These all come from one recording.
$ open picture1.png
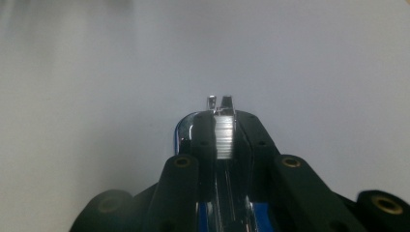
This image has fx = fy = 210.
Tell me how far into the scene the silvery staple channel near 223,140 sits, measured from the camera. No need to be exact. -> ~9 cm
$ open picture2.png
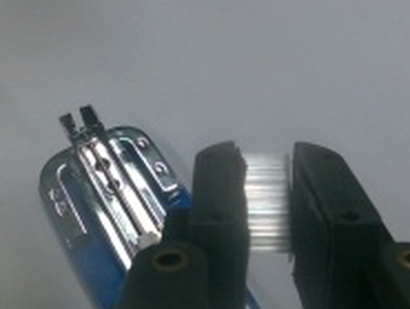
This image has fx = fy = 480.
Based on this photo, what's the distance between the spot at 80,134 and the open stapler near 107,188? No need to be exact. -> ~3 cm
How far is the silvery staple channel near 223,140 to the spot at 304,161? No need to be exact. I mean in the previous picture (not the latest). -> ~3 cm
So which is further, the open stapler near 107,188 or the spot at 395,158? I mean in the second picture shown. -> the spot at 395,158
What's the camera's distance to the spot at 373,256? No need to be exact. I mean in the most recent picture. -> ~7 cm
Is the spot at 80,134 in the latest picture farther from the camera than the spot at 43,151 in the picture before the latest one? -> yes
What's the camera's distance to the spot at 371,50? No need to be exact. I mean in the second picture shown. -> ~28 cm
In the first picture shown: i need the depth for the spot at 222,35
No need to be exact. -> ~20 cm
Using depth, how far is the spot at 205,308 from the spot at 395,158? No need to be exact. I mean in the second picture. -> ~19 cm
